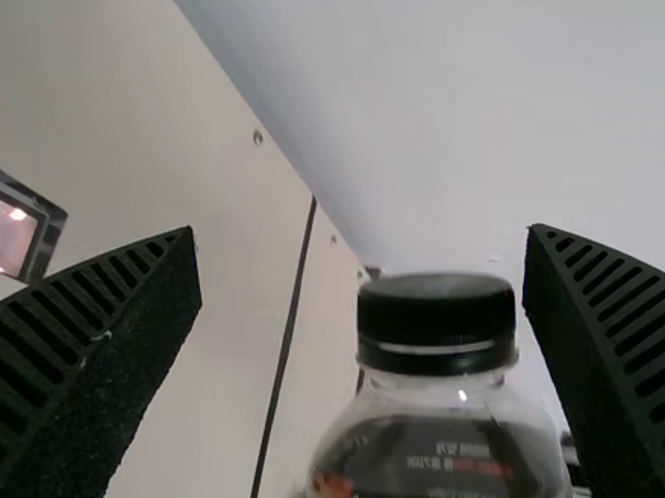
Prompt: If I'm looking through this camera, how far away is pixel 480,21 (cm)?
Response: It's roughly 46.4 cm from the lens.

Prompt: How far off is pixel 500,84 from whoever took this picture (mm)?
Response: Around 521 mm.

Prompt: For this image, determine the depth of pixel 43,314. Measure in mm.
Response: It's roughly 99 mm from the lens.

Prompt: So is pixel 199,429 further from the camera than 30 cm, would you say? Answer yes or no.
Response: Yes

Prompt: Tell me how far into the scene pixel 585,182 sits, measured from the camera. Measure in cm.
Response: 61.2 cm.

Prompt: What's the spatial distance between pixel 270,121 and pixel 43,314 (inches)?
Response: Approximately 22.7 in.

